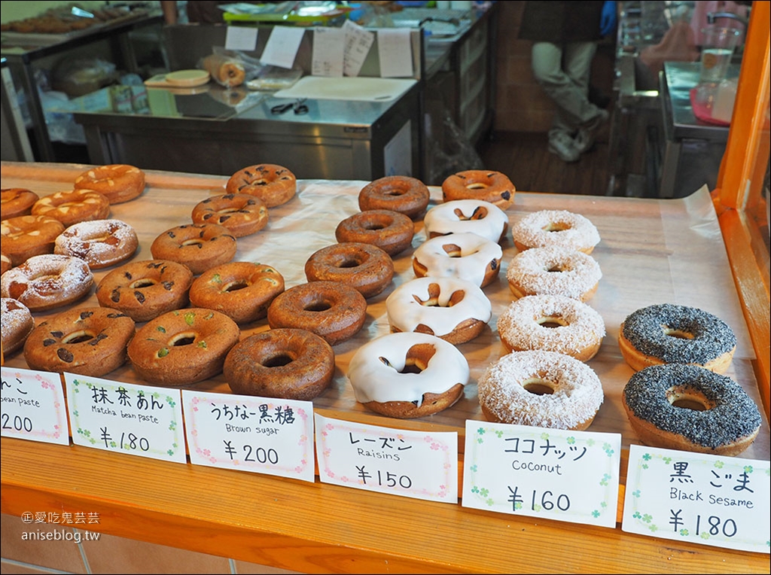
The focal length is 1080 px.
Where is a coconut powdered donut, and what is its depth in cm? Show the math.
Location: (540, 390)
Endpoints: (477, 385), (604, 396)
Apparent span = √((604 - 477)² + (396 - 385)²) = 127 px
Actual span ≈ 8.2 cm
Depth = focal length × actual span / apparent span = 1080 × 8.2 / 127 = 69.7 cm
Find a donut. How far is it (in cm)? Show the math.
Location: (691, 410)
Endpoints: (623, 393), (759, 427)
Apparent span = √((759 - 623)² + (427 - 393)²) = 140 px
Actual span ≈ 8.7 cm
Depth = focal length × actual span / apparent span = 1080 × 8.7 / 140 = 67.1 cm
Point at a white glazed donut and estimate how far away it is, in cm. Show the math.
Location: (402, 381)
Endpoints: (348, 375), (468, 374)
Apparent span = √((468 - 348)² + (375 - 374)²) = 120 px
Actual span ≈ 8.1 cm
Depth = focal length × actual span / apparent span = 1080 × 8.1 / 120 = 72.9 cm
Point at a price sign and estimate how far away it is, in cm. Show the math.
Location: (541, 473)
Endpoints: (464, 460), (617, 483)
Apparent span = √((617 - 464)² + (483 - 460)²) = 155 px
Actual span ≈ 9.1 cm
Depth = focal length × actual span / apparent span = 1080 × 9.1 / 155 = 63.4 cm
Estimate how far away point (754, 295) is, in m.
0.825
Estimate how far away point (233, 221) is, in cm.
98.0
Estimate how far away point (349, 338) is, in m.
0.818
